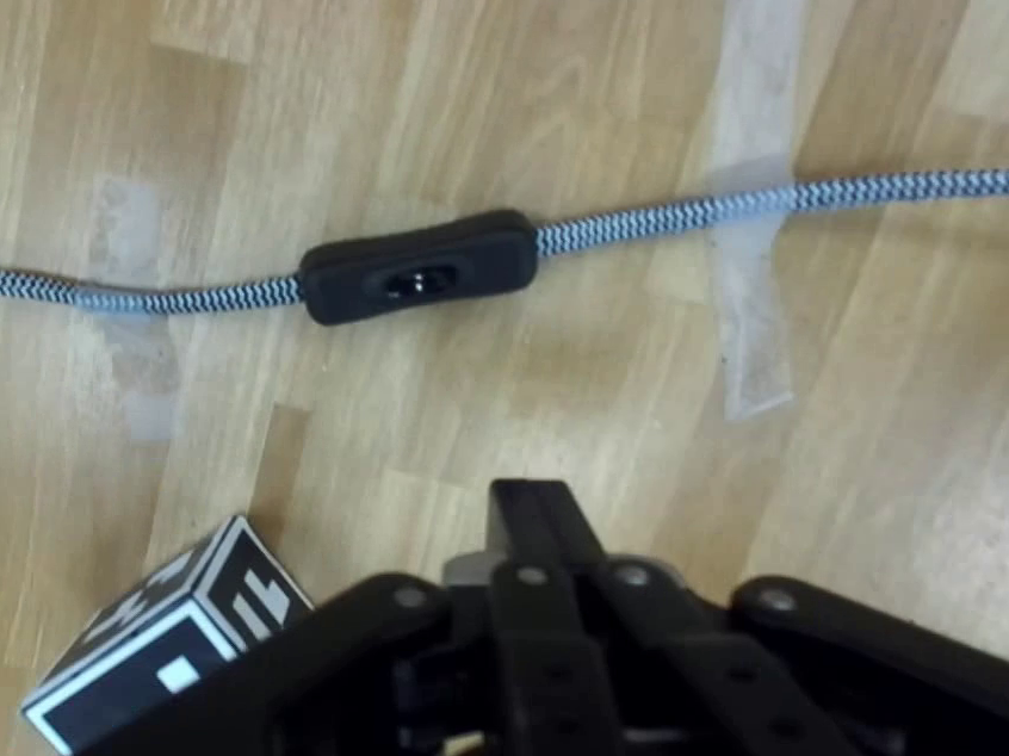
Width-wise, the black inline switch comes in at 0.018 m.
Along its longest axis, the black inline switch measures 0.056 m.
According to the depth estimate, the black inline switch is 0.203 m from the camera.
